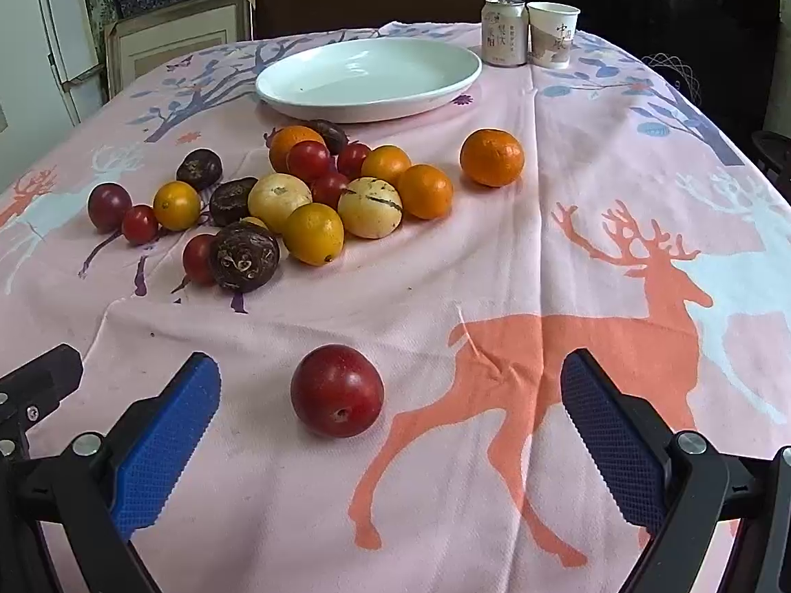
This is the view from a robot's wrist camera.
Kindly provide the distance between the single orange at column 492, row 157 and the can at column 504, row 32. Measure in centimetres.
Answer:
about 30.4 centimetres
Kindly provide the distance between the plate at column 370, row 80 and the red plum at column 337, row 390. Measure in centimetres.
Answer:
about 41.5 centimetres
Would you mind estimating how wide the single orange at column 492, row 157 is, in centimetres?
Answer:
about 4.7 centimetres
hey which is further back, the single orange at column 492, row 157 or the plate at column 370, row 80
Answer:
the plate
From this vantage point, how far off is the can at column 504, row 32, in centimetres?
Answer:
about 49.2 centimetres
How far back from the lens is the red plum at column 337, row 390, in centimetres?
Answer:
about 15.4 centimetres
